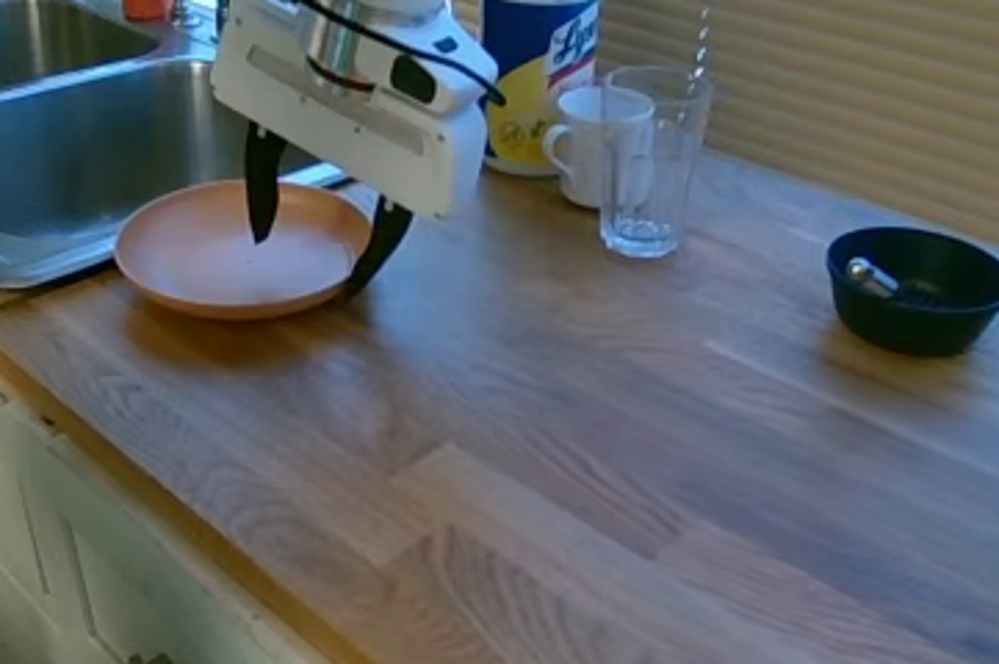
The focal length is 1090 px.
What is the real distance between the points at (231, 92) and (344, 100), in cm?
9.2
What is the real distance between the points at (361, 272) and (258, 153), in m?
0.110
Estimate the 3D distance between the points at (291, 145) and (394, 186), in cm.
10.3
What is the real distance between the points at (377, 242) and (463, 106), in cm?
12.8
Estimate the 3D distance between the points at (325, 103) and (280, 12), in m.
0.067
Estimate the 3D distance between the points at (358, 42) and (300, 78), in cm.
7.8
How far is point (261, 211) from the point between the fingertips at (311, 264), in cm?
5.2
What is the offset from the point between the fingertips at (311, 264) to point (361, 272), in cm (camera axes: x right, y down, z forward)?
3.9, 0.8, -3.5
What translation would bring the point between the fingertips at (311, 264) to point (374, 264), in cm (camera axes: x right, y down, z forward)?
4.9, 0.3, -4.0
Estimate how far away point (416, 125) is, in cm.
67.5
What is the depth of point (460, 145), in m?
0.662
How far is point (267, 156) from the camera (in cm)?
75.6
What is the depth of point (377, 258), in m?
0.749
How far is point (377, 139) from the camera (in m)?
0.694
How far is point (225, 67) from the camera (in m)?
0.732
